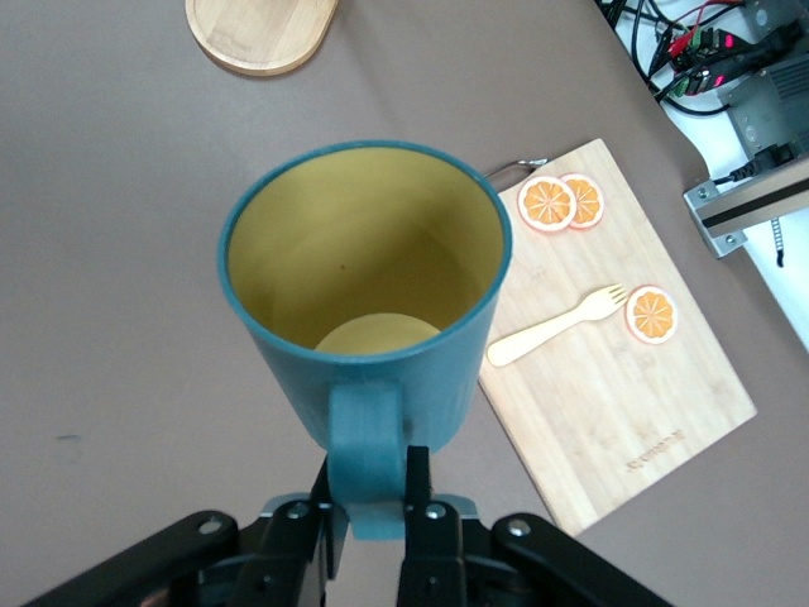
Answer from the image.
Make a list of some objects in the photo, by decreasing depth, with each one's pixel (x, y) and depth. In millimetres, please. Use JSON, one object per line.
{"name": "orange slice", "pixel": [589, 195], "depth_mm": 502}
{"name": "orange slice", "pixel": [650, 310], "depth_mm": 498}
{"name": "orange slice", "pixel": [545, 202], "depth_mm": 492}
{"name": "wooden fork", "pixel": [599, 304], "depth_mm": 490}
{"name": "wooden cutting board", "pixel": [247, 37], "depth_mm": 484}
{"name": "wooden cutting board", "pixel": [596, 415], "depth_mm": 482}

